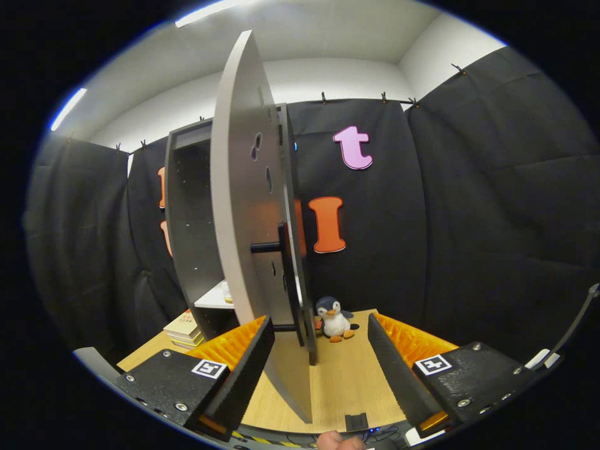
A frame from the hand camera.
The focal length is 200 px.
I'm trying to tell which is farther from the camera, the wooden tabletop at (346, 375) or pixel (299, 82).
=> That would be pixel (299, 82).
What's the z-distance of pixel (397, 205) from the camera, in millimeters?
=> It's roughly 940 millimeters from the lens.
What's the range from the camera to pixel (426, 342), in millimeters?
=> Roughly 78 millimeters.
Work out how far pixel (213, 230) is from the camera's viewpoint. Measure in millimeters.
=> About 769 millimeters.
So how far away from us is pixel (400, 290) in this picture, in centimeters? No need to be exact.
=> Roughly 95 centimeters.
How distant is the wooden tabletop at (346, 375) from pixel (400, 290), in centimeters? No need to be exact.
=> About 65 centimeters.
